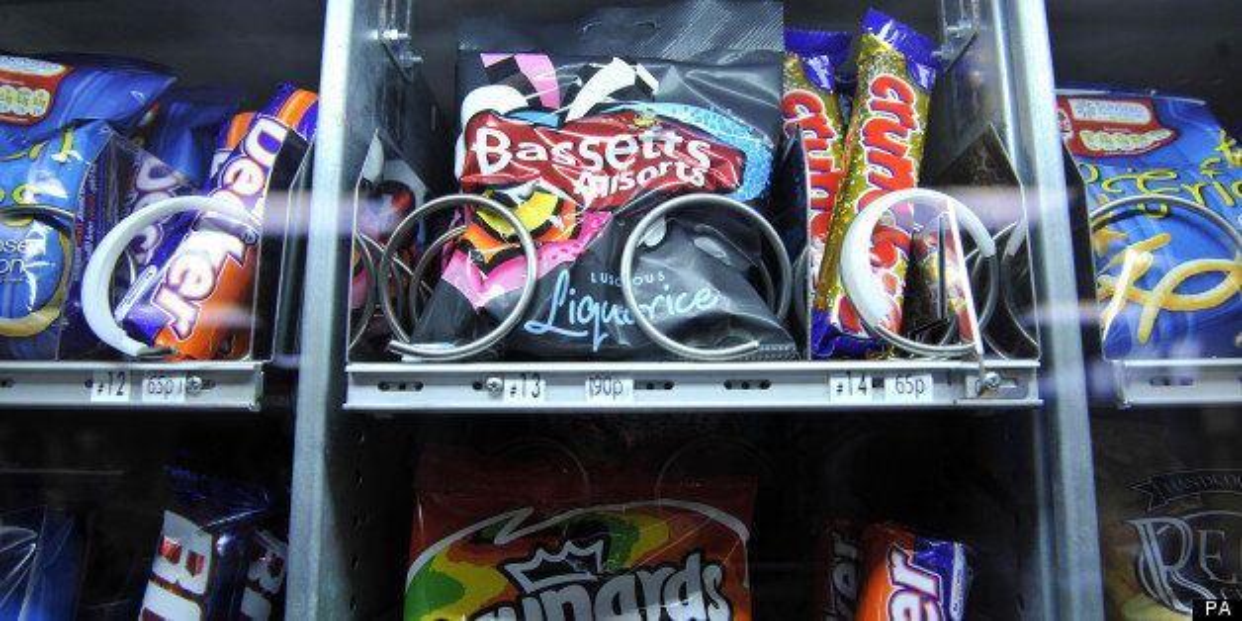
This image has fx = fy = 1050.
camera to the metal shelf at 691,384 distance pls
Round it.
21 inches
